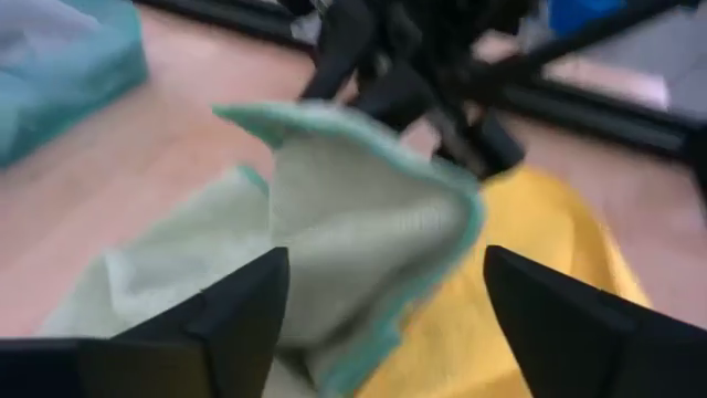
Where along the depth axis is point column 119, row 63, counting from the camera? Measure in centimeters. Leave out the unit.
33.2
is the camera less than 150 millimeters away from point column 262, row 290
yep
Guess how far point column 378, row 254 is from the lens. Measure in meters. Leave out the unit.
0.134
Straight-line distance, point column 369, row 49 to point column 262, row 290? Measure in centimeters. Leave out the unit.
14.2
